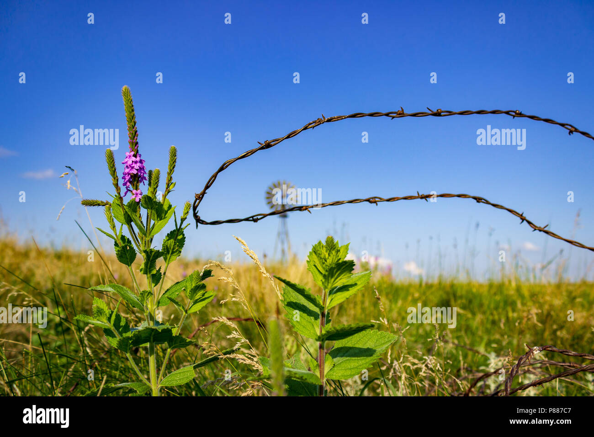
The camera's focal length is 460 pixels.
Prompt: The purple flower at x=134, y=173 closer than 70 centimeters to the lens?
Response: yes

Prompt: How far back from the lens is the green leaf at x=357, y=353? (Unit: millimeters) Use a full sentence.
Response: Along the camera's viewing axis, the green leaf at x=357, y=353 is 391 millimeters out.

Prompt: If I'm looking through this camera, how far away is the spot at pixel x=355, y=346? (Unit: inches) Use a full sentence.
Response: The camera sees the spot at pixel x=355, y=346 at a depth of 15.6 inches.

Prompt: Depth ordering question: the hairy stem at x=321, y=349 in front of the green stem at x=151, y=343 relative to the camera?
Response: yes

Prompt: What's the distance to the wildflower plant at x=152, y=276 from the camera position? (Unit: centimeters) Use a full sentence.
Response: From where the picture was taken, the wildflower plant at x=152, y=276 is about 46.2 centimeters away.

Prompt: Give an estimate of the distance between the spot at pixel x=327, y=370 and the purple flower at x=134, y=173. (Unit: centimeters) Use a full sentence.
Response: As the crow flies, the spot at pixel x=327, y=370 to the purple flower at x=134, y=173 is 26.6 centimeters.

